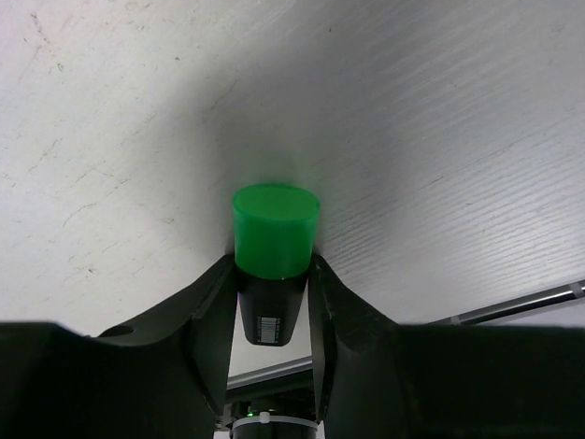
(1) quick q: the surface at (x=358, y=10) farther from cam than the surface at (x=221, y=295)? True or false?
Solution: false
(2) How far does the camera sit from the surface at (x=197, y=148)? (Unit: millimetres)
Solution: 106
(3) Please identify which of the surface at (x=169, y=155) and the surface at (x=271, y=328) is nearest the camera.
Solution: surface at (x=169, y=155)
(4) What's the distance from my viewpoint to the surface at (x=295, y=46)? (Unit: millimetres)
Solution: 83
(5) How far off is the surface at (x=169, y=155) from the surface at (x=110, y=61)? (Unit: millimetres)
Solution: 29
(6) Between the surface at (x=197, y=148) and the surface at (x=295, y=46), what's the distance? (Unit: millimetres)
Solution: 41
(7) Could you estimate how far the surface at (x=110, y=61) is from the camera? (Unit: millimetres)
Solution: 86
